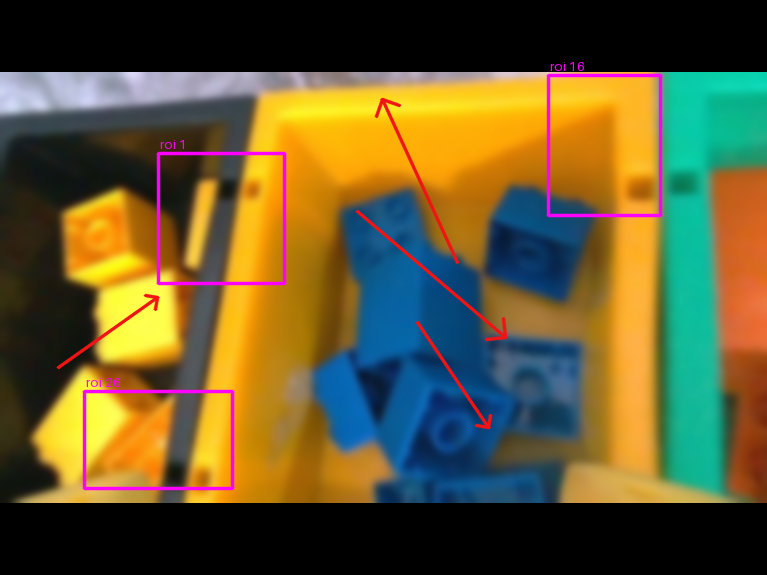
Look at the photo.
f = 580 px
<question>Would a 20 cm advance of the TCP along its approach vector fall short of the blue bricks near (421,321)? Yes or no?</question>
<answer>no</answer>
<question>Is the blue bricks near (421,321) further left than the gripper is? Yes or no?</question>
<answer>no</answer>
